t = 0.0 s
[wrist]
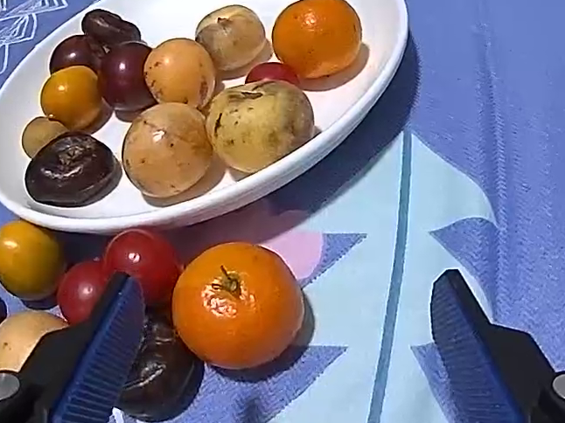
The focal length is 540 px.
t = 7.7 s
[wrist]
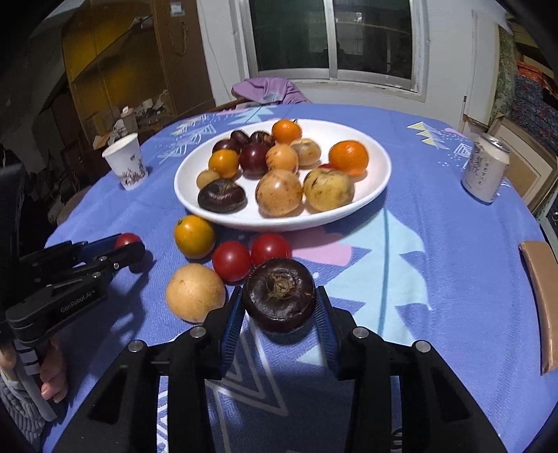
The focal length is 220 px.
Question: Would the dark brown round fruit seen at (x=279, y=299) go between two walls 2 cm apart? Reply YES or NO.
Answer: NO

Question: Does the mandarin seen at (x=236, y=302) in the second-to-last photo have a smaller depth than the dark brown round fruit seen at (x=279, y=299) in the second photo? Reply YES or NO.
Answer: NO

